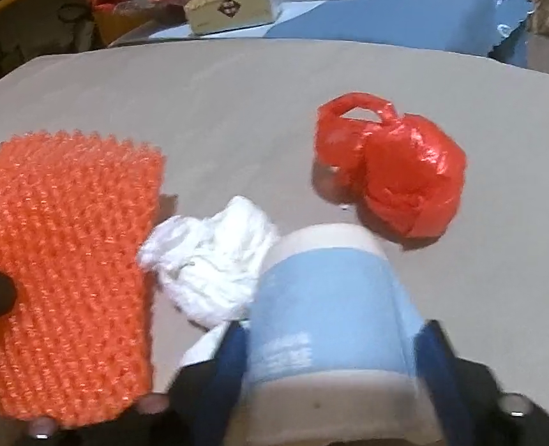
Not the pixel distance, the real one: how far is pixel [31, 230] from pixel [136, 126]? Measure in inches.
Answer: 7.8in
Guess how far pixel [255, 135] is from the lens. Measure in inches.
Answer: 11.0in
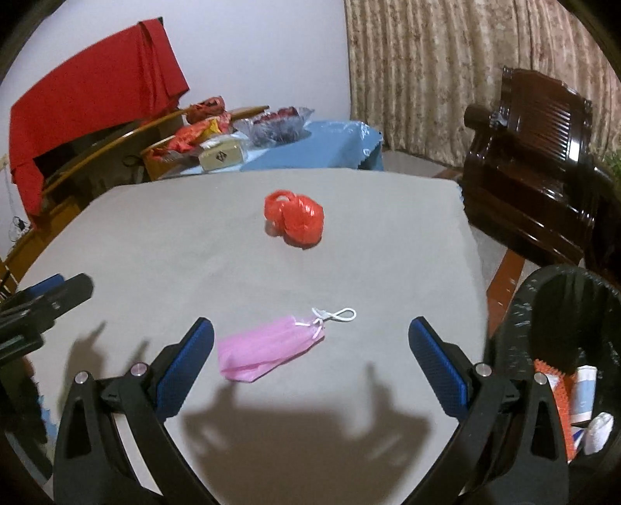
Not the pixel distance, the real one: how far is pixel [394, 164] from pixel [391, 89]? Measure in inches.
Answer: 30.6in
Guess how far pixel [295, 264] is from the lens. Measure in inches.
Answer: 10.5in
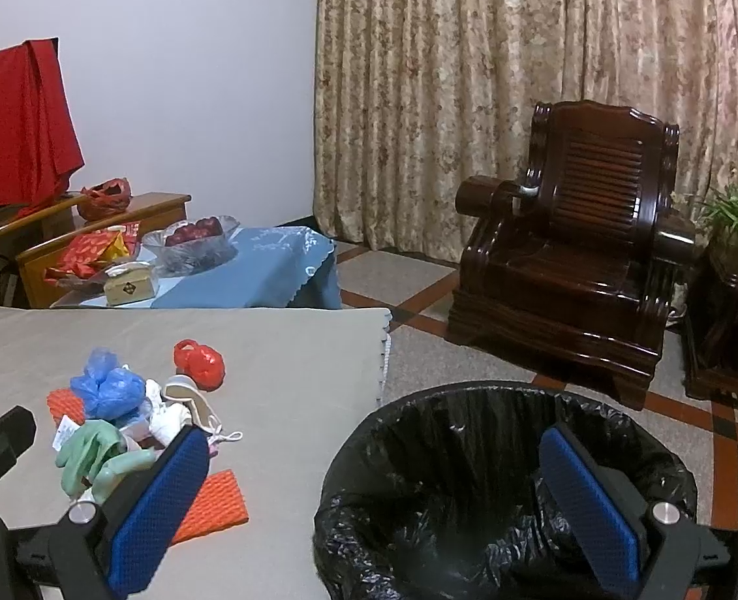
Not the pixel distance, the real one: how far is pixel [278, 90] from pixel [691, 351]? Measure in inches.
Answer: 105.0in
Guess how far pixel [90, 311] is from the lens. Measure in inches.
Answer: 29.2in
